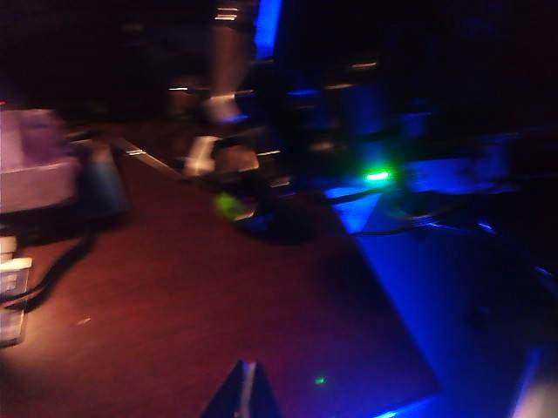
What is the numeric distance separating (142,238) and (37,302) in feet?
0.458

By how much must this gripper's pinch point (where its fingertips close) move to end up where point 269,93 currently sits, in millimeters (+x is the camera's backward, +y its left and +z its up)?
(-251, 5, 140)

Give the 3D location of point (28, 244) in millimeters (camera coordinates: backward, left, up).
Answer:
(-495, 321, -43)

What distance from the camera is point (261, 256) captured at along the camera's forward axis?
554mm

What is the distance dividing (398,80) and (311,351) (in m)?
0.327

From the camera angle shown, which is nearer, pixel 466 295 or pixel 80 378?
pixel 80 378

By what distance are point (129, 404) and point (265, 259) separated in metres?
0.235

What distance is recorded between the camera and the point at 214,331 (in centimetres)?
46.9

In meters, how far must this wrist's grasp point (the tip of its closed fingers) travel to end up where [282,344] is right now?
0.400

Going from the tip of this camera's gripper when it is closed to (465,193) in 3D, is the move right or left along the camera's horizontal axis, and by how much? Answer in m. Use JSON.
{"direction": "right", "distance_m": 0.156}

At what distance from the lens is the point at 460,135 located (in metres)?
0.321

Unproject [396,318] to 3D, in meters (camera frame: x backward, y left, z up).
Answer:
(-0.528, -0.146, -0.144)

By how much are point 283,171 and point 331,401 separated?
10.39 inches

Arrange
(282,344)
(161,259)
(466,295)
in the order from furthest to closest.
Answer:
(466,295) > (161,259) > (282,344)

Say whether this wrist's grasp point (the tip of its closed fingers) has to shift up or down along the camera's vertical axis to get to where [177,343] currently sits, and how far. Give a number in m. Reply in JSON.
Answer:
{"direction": "down", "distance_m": 0.114}

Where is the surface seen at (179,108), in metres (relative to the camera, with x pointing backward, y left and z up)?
(-0.704, 0.190, 0.181)

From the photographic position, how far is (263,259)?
55.1 cm

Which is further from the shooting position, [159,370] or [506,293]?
[506,293]

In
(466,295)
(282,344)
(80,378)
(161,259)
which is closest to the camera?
(80,378)

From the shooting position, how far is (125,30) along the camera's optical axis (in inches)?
28.47

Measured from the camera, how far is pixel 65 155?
0.528 metres

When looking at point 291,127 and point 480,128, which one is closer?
point 480,128

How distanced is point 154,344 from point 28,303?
150mm

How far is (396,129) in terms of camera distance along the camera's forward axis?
30.9cm

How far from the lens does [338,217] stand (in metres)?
0.633

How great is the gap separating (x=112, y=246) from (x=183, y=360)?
0.598 ft

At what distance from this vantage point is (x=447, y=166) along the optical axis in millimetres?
317
